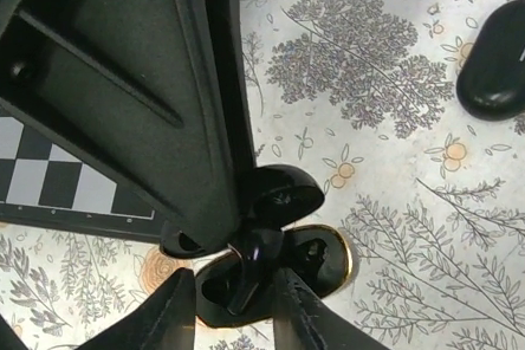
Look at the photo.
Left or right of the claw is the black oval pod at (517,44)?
right
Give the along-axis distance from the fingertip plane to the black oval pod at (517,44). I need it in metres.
0.150
